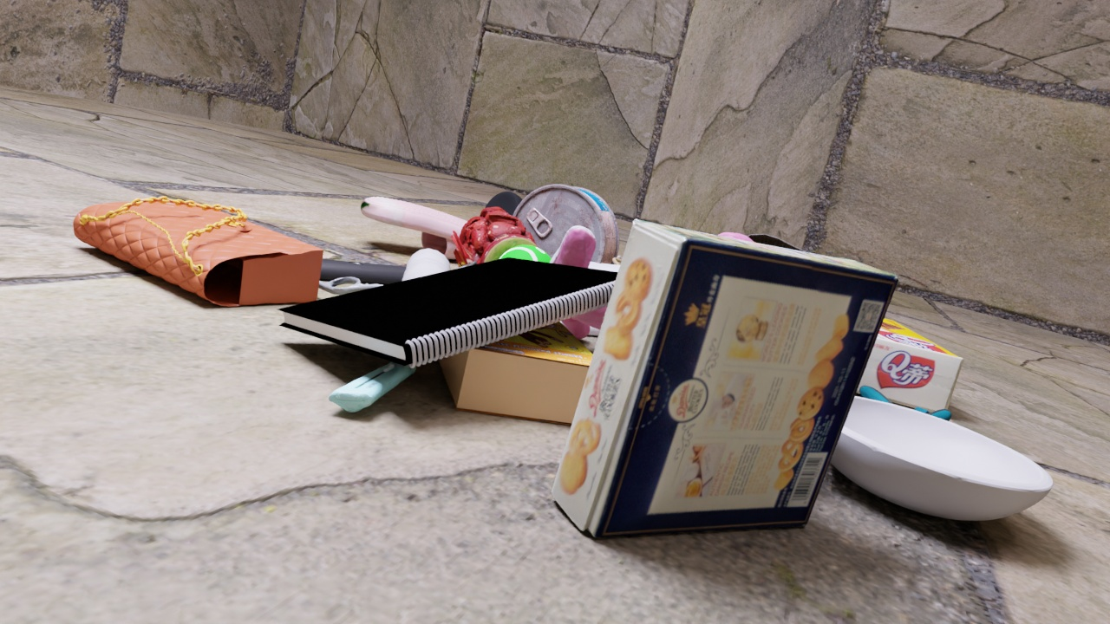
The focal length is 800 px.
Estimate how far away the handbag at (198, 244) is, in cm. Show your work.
Endpoints: (102, 203), (312, 301)
Physical span ≈ 18.6 cm
Span in pixels = √((312 − 102)² + (301 − 203)²) = 232 px
Depth = focal length × physical span / span in pixels = 800 × 18.6 / 232 = 64.1 cm
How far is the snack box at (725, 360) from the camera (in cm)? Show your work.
Endpoints: (751, 241), (664, 532)
Physical span ≈ 14.9 cm
Span in pixels = √((751 − 664)² + (532 − 241)²) = 304 px
Depth = focal length × physical span / span in pixels = 800 × 14.9 / 304 = 39.2 cm
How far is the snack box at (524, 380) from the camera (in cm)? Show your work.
Endpoints: (439, 361), (584, 382)
Physical span ≈ 10.0 cm
Span in pixels = √((584 − 439)² + (382 − 361)²) = 147 px
Depth = focal length × physical span / span in pixels = 800 × 10.0 / 147 = 54.4 cm
